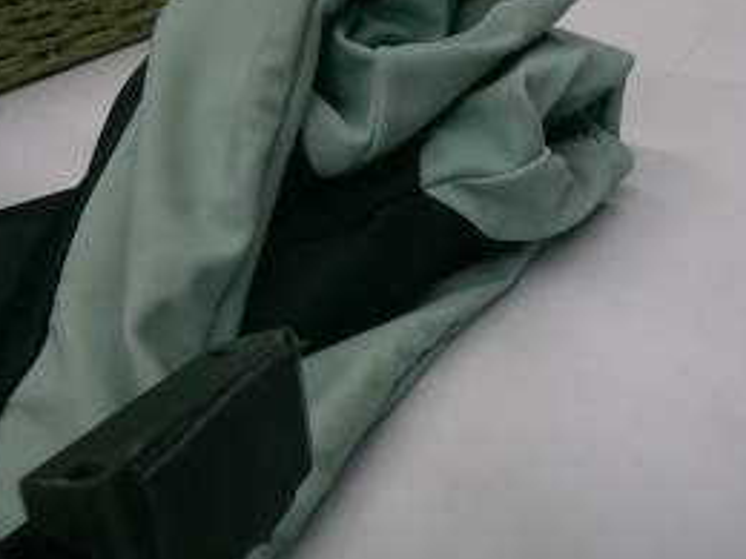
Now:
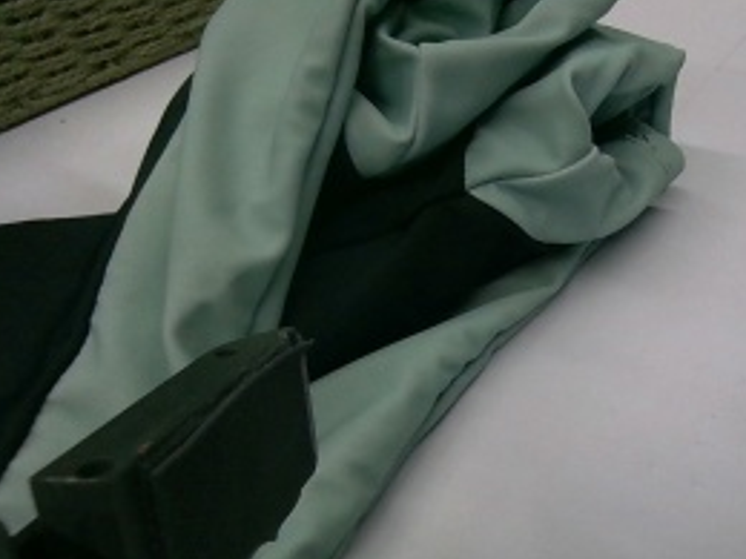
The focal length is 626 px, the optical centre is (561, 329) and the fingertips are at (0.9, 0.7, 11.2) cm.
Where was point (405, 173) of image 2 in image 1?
[363, 173]
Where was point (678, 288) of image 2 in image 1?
[629, 282]
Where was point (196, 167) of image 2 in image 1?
[152, 164]
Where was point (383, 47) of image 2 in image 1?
[340, 48]
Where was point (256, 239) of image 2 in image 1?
[217, 237]
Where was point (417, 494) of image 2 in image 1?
[373, 480]
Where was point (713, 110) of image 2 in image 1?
[662, 112]
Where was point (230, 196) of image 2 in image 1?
[189, 193]
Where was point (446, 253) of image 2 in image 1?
[399, 244]
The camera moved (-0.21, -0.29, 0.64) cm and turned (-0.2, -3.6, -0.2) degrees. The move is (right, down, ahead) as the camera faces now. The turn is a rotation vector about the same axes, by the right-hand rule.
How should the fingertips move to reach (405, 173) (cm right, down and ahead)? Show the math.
Match in image 1: (363, 173)
Lens distortion: small
With the camera's turn undone = (363, 173) rotated by (0.2, 3.6, 0.2) degrees = (406, 173)
Shift in x = 406 - 405 = 1 px, too small to triangulate
Depth by eye ≈ 15.9 cm
Right of the camera = (x - centre x) × depth / focal length = (405 - 561) × 15.9 / 626 = -4.0 cm
Down from the camera = (y - centre y) × depth / focal length = (173 - 329) × 15.9 / 626 = -4.0 cm
Offset = (right, down, depth) - fingertips = (-4.0, -4.0, 15.9) - (0.9, 0.7, 11.2) = (-4.9, -4.7, 4.7) cm
Between the fingers? no
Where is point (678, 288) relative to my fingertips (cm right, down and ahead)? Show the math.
Match in image 1: (629, 282)
Lens distortion: small
With the camera's turn undone = (629, 282) rotated by (0.2, 3.6, 0.2) degrees = (669, 280)
Shift in x = 669 - 678 = -9 px, too small to triangulate
Depth by eye ≈ 18.9 cm
Right of the camera = (x - centre x) × depth / focal length = (678 - 561) × 18.9 / 626 = 3.5 cm
Down from the camera = (y - centre y) × depth / focal length = (288 - 329) × 18.9 / 626 = -1.2 cm
Offset = (right, down, depth) - fingertips = (3.5, -1.2, 18.9) - (0.9, 0.7, 11.2) = (2.6, -1.9, 7.7) cm
Between the fingers? no
